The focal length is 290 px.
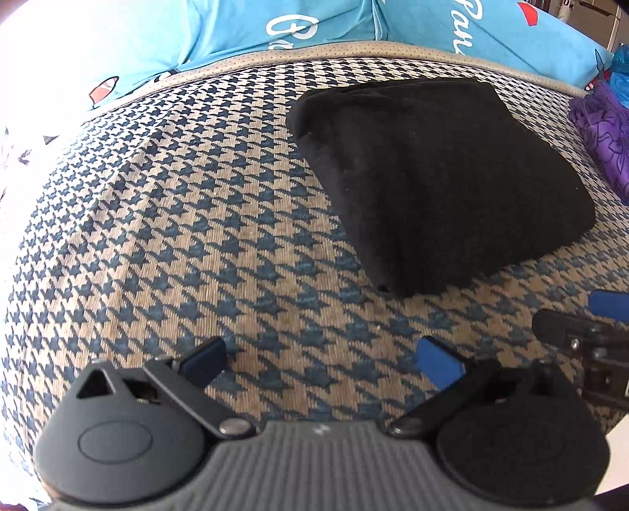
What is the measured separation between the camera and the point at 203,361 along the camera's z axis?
105mm

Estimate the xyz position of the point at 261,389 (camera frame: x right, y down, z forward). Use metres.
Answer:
(-0.030, 0.060, 0.137)

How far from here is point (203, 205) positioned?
203 millimetres

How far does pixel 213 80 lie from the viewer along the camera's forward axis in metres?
0.306

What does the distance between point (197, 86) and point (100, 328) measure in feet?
1.062

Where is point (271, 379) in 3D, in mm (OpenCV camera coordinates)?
(-26, 55, 140)

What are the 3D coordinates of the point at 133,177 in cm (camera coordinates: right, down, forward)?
(-17.6, -8.8, 22.4)

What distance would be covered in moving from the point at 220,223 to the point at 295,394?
124 mm

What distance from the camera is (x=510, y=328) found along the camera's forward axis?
5.88 inches

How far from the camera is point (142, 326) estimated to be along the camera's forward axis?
153 mm

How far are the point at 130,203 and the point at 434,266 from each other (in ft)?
0.793

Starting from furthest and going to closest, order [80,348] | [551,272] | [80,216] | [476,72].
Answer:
[476,72] → [80,216] → [551,272] → [80,348]

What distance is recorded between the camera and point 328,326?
15.5 cm

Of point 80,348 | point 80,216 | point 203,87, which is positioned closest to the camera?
point 80,348

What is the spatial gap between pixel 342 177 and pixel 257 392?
0.135 meters

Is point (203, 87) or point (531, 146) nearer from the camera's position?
point (531, 146)

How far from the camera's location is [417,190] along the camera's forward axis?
18.1cm

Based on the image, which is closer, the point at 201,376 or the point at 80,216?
the point at 201,376

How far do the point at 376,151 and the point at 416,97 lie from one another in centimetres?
10.5

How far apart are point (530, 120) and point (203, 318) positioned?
1.389 ft

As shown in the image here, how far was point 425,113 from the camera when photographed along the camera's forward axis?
0.226m

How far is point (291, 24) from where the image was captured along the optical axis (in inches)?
12.20

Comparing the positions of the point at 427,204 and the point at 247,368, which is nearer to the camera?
the point at 247,368
